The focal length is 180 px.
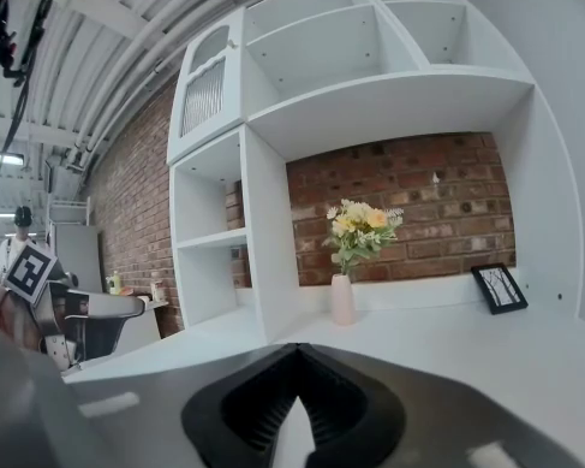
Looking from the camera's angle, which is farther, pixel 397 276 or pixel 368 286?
pixel 397 276

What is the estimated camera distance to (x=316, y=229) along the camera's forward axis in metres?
0.625

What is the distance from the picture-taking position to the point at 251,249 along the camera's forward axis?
35.5 centimetres

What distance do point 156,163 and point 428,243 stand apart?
1.557m

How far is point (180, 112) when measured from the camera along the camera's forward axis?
0.472m

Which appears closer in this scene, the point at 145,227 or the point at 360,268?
the point at 360,268

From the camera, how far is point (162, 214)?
984mm

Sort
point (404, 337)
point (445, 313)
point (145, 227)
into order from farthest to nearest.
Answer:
point (145, 227), point (445, 313), point (404, 337)

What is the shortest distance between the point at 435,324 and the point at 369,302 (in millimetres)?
187

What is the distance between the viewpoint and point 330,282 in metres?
0.596

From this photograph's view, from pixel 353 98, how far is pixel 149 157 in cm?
144.1

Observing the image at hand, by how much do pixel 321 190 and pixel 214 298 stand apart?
20.37 inches

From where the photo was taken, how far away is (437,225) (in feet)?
1.576

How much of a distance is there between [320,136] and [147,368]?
682mm

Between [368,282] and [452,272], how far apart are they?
11.08 inches

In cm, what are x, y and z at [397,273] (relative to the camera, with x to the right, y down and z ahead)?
(33.5, 12.2, 51.9)

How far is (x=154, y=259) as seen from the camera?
1015 mm

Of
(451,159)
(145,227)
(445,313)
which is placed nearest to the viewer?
(445,313)

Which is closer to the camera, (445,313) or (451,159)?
(445,313)

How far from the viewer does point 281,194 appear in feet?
1.715

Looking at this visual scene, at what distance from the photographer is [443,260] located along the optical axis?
466 millimetres

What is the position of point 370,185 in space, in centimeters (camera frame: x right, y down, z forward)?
(25.6, -16.2, 56.4)

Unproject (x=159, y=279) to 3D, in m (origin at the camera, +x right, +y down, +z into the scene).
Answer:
(-0.789, 0.254, 0.908)
